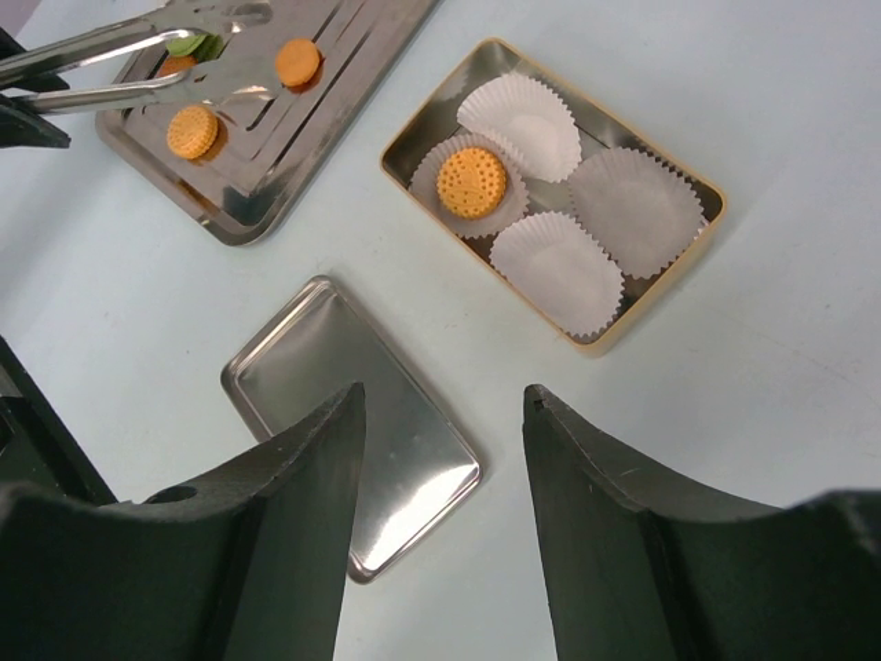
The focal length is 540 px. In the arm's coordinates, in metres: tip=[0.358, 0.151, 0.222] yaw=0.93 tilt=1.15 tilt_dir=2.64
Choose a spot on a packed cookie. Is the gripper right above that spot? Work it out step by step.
Packed cookie: at (471, 183)
Spot straight below the gripper: (541, 435)
Offset right in the picture ≈ -0.036 m
Offset up in the picture ≈ 0.165 m
Picture right, in the arm's axes = (cos(yaw), sin(yaw)) = (cos(0.93), sin(0.93)) = (0.598, 0.802)
Picture up, in the arm's axes = (-sin(yaw), cos(yaw)) = (-0.802, 0.598)
Move = offset right * picture right + offset up * picture up = -0.036 * (0.598, 0.802) + 0.165 * (-0.802, 0.598) = (-0.154, 0.070) m
Target = tip + move = (0.358, 0.151) + (-0.154, 0.070) = (0.204, 0.221) m
Distance to move = sqrt((-0.154)^2 + 0.070^2) = 0.169 m
Lined up (within 0.02 m)? 0.169 >= 0.02, so no
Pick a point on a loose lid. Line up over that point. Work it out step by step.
Loose lid: at (393, 437)
Spot straight below the gripper: (541, 435)
Offset right in the picture ≈ -0.102 m
Offset up in the picture ≈ 0.001 m
Picture right, in the arm's axes = (cos(yaw), sin(yaw)) = (cos(0.93), sin(0.93)) = (0.598, 0.802)
Picture up, in the arm's axes = (-sin(yaw), cos(yaw)) = (-0.802, 0.598)
Move = offset right * picture right + offset up * picture up = -0.102 * (0.598, 0.802) + 0.001 * (-0.802, 0.598) = (-0.062, -0.081) m
Target = tip + move = (0.358, 0.151) + (-0.062, -0.081) = (0.296, 0.070) m
Distance to move = sqrt((-0.062)^2 + (-0.081)^2) = 0.102 m
Already lined up (within 0.02 m)? 0.102 >= 0.02, so no
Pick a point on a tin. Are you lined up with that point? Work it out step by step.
Tin: at (695, 234)
Spot straight below the gripper: (541, 435)
Offset right in the picture ≈ 0.096 m
Offset up in the picture ≈ 0.107 m
Picture right, in the arm's axes = (cos(yaw), sin(yaw)) = (cos(0.93), sin(0.93)) = (0.598, 0.802)
Picture up, in the arm's axes = (-sin(yaw), cos(yaw)) = (-0.802, 0.598)
Move = offset right * picture right + offset up * picture up = 0.096 * (0.598, 0.802) + 0.107 * (-0.802, 0.598) = (-0.028, 0.141) m
Target = tip + move = (0.358, 0.151) + (-0.028, 0.141) = (0.330, 0.292) m
Distance to move = sqrt((-0.028)^2 + 0.141^2) = 0.144 m
Lined up (within 0.02 m)? 0.144 >= 0.02, so no
